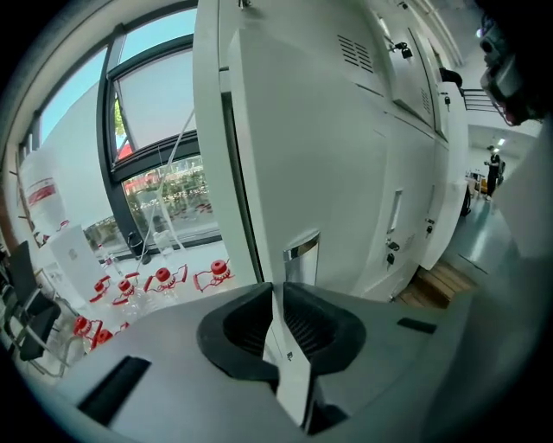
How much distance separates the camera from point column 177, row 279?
roughly 492 mm
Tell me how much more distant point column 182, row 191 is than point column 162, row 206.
roughly 388 mm
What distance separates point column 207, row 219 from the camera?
roughly 1028 mm
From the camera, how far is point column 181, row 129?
roughly 712 mm
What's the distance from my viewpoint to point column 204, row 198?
roughly 969 mm
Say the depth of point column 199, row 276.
roughly 511 mm
